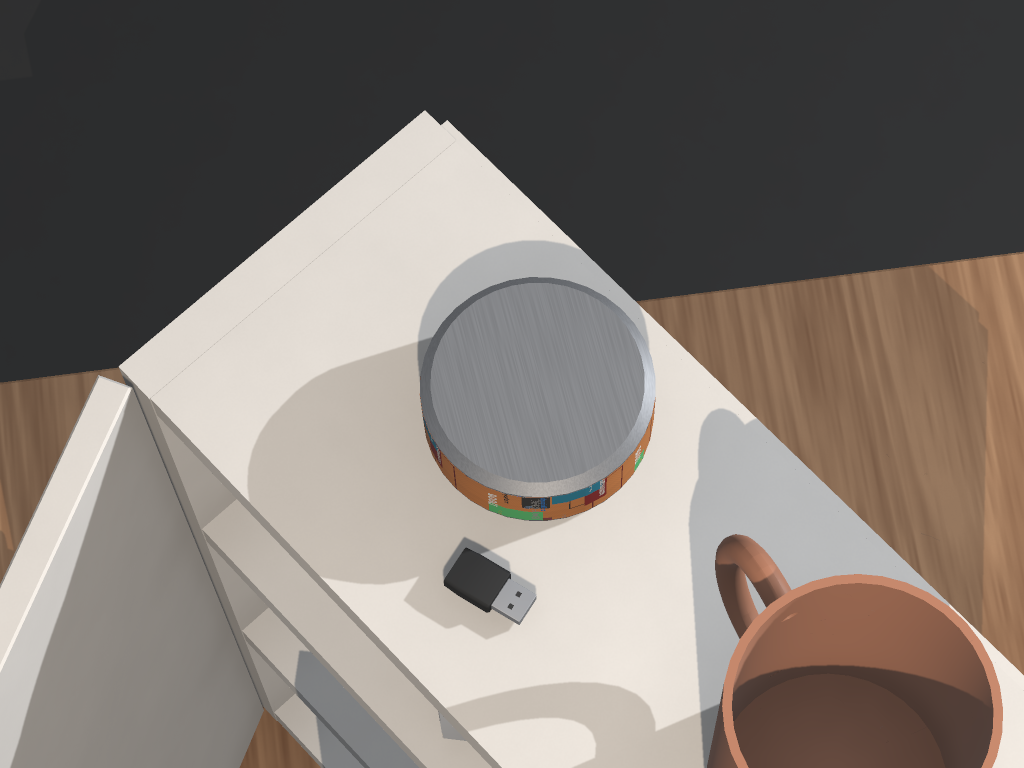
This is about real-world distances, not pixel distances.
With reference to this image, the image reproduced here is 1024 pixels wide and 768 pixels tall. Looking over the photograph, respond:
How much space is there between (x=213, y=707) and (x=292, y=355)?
369mm

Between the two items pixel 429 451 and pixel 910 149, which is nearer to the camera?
pixel 429 451

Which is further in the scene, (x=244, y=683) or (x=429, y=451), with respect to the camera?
(x=244, y=683)

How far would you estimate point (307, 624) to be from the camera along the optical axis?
1154 millimetres

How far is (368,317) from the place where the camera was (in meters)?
1.036

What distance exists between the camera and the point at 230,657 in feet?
4.433

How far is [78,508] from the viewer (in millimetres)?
1014

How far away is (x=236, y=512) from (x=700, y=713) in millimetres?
275

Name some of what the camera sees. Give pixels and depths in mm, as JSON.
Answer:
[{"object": "mug", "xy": [848, 674], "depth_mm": 977}, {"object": "plug", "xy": [488, 586], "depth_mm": 988}]

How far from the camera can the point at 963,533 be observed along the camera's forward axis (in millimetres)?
1508

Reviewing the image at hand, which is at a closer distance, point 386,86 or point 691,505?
point 691,505

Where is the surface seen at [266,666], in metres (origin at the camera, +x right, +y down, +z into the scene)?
(-0.124, 0.142, 1.388)

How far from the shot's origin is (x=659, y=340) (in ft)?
3.380

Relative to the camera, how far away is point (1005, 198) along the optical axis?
241.6 cm

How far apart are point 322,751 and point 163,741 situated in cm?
19.1

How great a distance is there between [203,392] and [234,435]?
2.1cm

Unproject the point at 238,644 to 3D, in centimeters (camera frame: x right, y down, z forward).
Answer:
(-13.5, 12.9, 136.4)

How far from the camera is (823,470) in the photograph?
1523 mm
